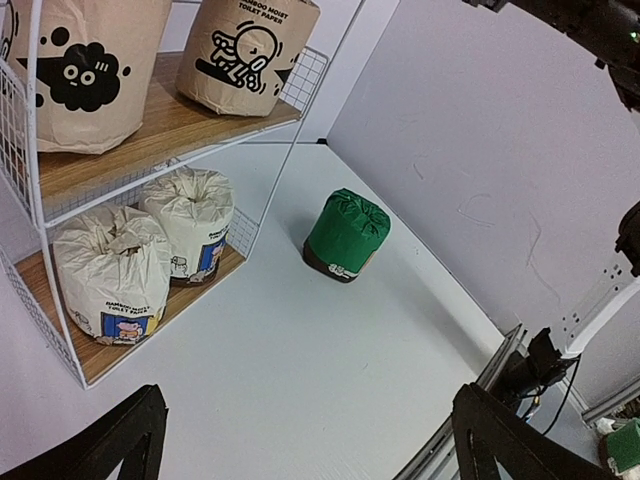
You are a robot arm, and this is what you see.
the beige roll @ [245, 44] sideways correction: left: 5.1 centimeters
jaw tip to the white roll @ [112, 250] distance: 27.4 centimeters
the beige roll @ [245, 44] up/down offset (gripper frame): up: 12.2 centimeters
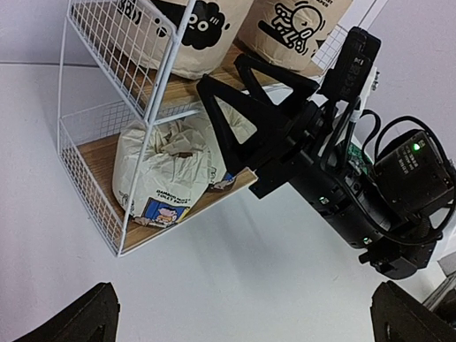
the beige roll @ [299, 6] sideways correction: right: 5.5 centimeters
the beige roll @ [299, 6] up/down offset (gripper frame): up: 10.0 centimeters
